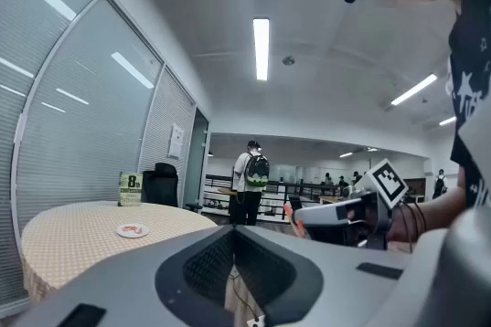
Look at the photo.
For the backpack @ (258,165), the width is 0.33 m.
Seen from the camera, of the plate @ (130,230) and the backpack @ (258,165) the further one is the backpack.
